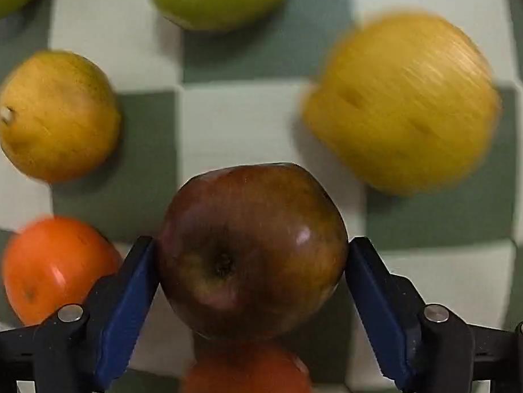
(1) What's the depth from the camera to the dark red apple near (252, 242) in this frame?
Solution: 0.089 metres
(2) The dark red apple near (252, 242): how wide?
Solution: 0.056 metres
